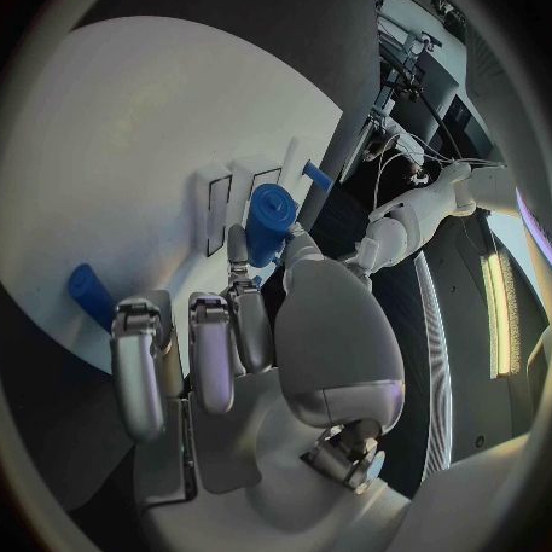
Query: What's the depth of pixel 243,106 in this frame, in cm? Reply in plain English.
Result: From the lens, pixel 243,106 is about 7.8 cm away.
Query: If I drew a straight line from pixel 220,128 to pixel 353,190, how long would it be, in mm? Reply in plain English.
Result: From pixel 220,128 to pixel 353,190 it is 2519 mm.
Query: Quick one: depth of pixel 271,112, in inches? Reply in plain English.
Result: The distance between the lens and pixel 271,112 is 3.9 in.
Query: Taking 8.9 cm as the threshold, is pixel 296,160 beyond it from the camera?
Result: Yes
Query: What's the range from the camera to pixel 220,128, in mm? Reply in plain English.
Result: In this image, the depth of pixel 220,128 is roughly 76 mm.
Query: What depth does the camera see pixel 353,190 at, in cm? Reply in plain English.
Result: The camera is separated from pixel 353,190 by 210.9 cm.
